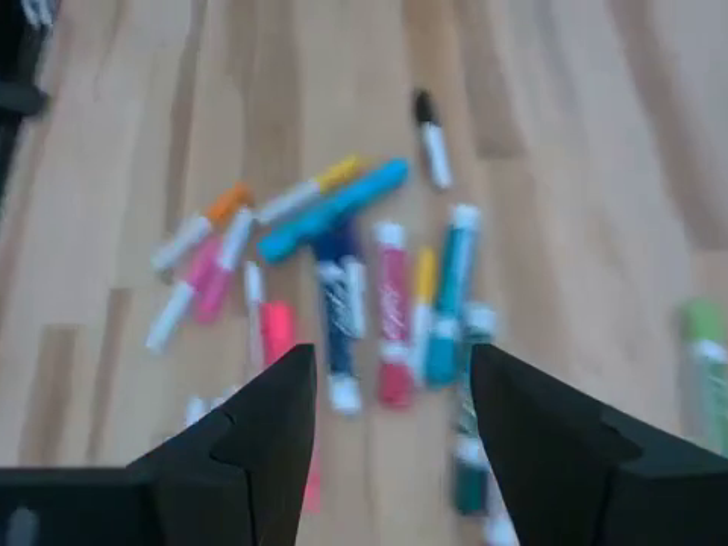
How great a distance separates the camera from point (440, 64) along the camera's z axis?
1.334 feet

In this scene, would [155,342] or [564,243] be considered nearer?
[155,342]

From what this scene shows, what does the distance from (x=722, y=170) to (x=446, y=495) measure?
0.986 ft

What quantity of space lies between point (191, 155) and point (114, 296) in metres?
0.123

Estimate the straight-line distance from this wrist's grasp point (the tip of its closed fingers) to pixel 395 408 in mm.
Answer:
202

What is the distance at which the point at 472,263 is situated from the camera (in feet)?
1.105

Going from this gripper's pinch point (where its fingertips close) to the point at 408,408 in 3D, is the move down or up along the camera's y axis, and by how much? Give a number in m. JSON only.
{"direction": "down", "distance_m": 0.064}

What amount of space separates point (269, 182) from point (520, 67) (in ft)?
0.736

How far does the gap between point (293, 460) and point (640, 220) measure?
1.119ft

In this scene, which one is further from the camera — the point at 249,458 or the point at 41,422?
the point at 41,422

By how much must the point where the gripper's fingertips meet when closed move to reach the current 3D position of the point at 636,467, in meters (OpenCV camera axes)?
(0.025, 0.003, -0.052)

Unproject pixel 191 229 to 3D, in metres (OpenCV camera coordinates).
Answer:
(-0.122, -0.030, 0.342)

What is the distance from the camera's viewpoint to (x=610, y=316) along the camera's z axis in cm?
32.0

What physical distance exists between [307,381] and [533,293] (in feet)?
0.879

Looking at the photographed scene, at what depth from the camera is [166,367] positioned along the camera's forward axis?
1.027ft

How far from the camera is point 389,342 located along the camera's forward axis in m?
0.300

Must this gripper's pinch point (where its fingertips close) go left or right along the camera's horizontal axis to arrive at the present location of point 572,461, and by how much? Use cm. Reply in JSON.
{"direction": "right", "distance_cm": 2.2}

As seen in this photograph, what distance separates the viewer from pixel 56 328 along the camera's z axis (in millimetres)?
325

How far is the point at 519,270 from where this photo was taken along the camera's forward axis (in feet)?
1.096

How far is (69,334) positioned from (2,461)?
85mm

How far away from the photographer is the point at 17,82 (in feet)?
1.335

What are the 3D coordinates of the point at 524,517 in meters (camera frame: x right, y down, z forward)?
(0.027, 0.041, 0.082)

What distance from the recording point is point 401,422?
0.975 ft

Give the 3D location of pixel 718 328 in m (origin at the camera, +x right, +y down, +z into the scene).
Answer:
(0.222, 0.035, 0.314)

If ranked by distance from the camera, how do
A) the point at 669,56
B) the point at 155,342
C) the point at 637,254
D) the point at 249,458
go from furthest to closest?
1. the point at 669,56
2. the point at 637,254
3. the point at 155,342
4. the point at 249,458

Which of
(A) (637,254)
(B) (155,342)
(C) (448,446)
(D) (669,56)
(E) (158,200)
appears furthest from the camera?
(D) (669,56)

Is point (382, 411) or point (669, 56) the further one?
point (669, 56)
